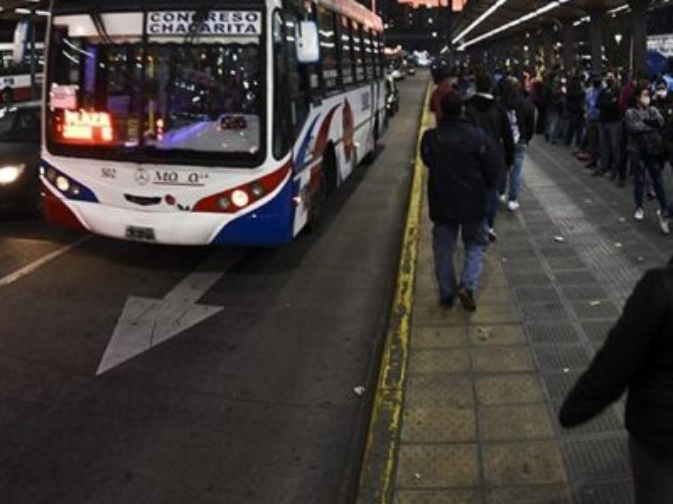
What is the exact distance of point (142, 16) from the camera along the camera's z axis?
8185mm

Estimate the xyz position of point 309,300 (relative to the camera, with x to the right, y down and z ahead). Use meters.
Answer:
(-0.26, 0.48, 8.05)

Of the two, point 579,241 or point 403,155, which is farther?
point 403,155

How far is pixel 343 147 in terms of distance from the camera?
12508 millimetres

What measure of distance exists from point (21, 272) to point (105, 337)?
8.00ft

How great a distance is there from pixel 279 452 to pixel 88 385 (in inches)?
69.2

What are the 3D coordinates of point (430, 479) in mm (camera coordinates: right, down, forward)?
(522, 1245, 4507)

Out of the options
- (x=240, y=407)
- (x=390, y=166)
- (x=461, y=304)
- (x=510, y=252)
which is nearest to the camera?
(x=240, y=407)

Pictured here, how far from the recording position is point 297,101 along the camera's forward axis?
8.80 meters

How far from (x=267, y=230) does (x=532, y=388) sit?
3567 millimetres

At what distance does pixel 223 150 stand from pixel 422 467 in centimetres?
442

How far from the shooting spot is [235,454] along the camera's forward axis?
5.07 meters

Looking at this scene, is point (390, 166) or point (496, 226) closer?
point (496, 226)

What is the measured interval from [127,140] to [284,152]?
1608 mm

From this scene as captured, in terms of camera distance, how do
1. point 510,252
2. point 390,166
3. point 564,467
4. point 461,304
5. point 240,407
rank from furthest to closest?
1. point 390,166
2. point 510,252
3. point 461,304
4. point 240,407
5. point 564,467

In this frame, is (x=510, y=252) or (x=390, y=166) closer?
(x=510, y=252)

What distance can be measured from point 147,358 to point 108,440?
4.58ft

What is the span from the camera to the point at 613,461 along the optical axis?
180 inches

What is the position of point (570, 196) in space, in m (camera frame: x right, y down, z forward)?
(3.50, -0.83, 11.96)

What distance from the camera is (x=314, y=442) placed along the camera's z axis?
523 cm

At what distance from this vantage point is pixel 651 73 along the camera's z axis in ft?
71.6

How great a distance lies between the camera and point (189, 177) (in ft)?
26.6

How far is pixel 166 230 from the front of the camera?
8224mm
